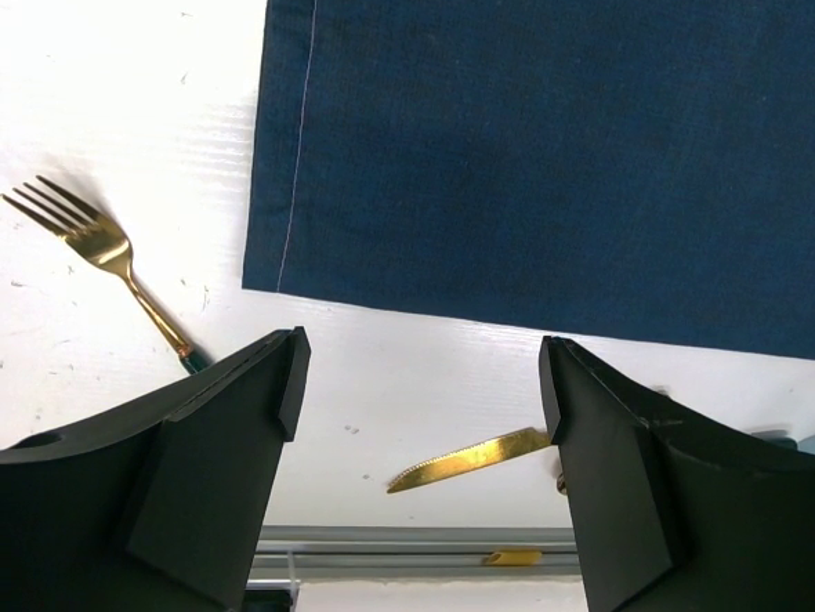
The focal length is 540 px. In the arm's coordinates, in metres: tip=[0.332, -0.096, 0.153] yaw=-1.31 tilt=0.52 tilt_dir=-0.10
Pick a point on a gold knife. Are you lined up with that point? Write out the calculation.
Gold knife: pixel (520, 442)
Spot straight below the gripper: (378, 213)
Error right in the image ≈ 0.087 m
Error up in the image ≈ -0.161 m
Image right, in the arm's axes = (cos(yaw), sin(yaw)) = (cos(-1.31), sin(-1.31)) = (0.258, -0.966)
Image up, in the arm's axes = (-sin(yaw), cos(yaw)) = (0.966, 0.258)
Move = error right × image right + error up × image up = 0.087 × (0.258, -0.966) + (-0.161) × (0.966, 0.258) = (-0.133, -0.126) m
Target = tip + move = (0.332, -0.096) + (-0.133, -0.126) = (0.199, -0.222) m
Distance to move = √((-0.133)² + (-0.126)²) = 0.183 m
Lined up (within 0.02 m)? 0.183 ≥ 0.02, so no
